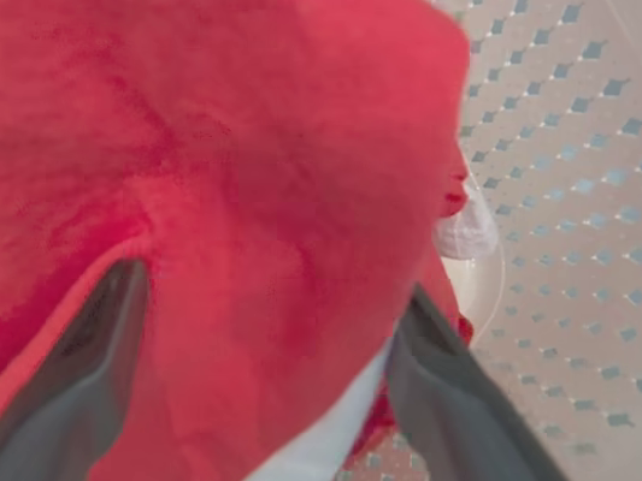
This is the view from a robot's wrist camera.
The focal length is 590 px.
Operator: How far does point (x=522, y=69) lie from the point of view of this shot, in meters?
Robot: 0.21
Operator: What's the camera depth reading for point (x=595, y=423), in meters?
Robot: 0.17
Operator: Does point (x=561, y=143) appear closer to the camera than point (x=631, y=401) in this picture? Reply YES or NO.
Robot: NO
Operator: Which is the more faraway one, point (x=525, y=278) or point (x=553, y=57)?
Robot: point (x=525, y=278)
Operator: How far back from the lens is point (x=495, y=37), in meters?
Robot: 0.21
